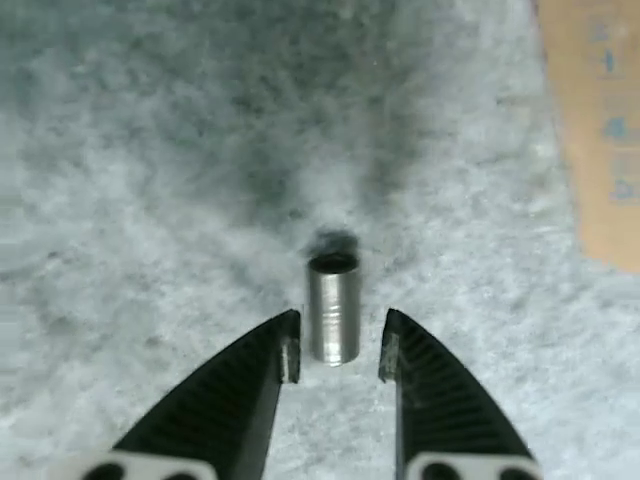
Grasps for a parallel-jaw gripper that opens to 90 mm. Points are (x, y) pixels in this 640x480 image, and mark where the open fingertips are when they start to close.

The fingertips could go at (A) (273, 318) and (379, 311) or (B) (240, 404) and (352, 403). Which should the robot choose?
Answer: A

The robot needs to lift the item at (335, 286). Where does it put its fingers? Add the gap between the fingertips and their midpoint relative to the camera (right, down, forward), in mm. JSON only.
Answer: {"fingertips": [[273, 314], [384, 298]], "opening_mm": 41, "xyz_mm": [0, 23, 157]}

